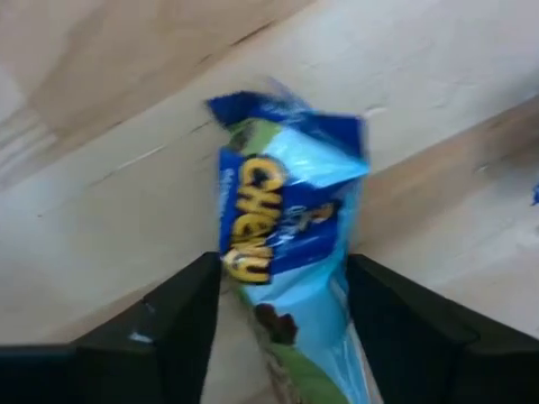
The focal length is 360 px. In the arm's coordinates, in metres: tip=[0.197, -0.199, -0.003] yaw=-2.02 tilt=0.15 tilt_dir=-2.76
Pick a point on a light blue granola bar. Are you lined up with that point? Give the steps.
Light blue granola bar: pixel (286, 229)
Where the gripper would land: (283, 269)
Error right in the picture ~ -0.003 m
Error up in the picture ~ 0.023 m
Picture right, in the arm's axes = (cos(yaw), sin(yaw)) = (cos(-2.02), sin(-2.02)) = (-0.434, -0.901)
Picture up, in the arm's axes = (-sin(yaw), cos(yaw)) = (0.901, -0.434)
Move = error right * picture right + error up * picture up = -0.003 * (-0.434, -0.901) + 0.023 * (0.901, -0.434) = (0.022, -0.007) m
Target = tip + move = (0.197, -0.199) + (0.022, -0.007) = (0.219, -0.206) m
Length of the move = sqrt(0.022**2 + (-0.007)**2) = 0.023 m
Lined up (within 0.02 m)? 0.023 >= 0.02, so no
